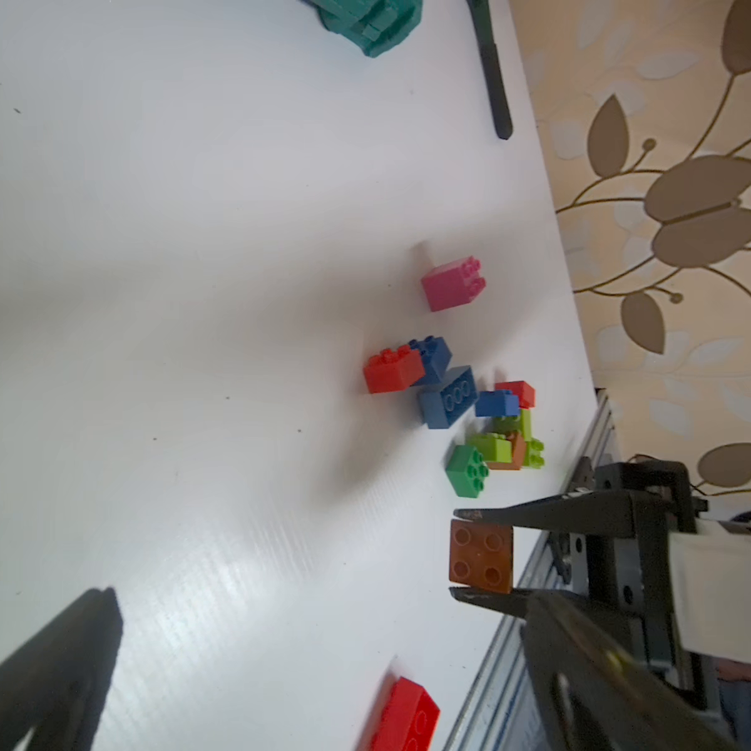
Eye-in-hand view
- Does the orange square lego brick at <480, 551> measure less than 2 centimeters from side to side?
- no
